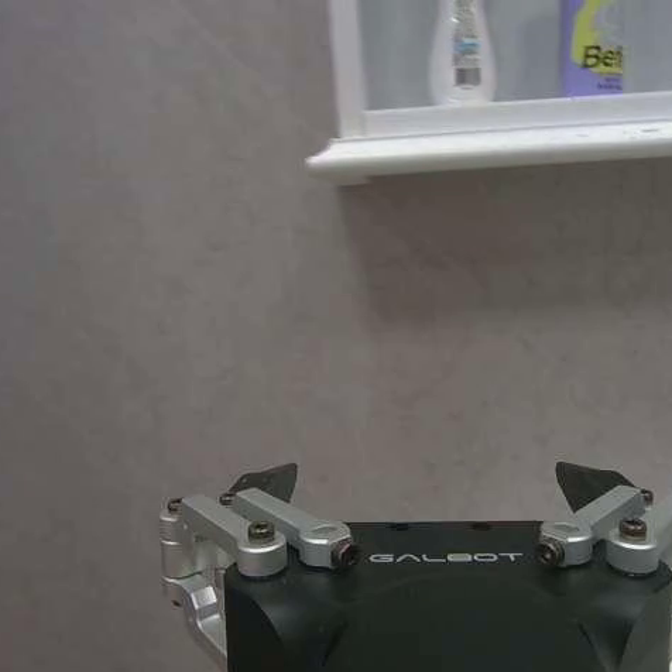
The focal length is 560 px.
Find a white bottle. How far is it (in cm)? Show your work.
Pixel: (463, 76)
Opposite edges: (432, 52), (492, 52)
Size in pixels = 492 - 432 = 60 px
True size: about 4.2 cm
Depth = focal length * true size / size in pixels = 560 * 4.2 / 60 = 39.2 cm
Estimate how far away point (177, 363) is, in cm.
52.3
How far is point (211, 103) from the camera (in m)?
0.472
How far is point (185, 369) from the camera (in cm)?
52.4
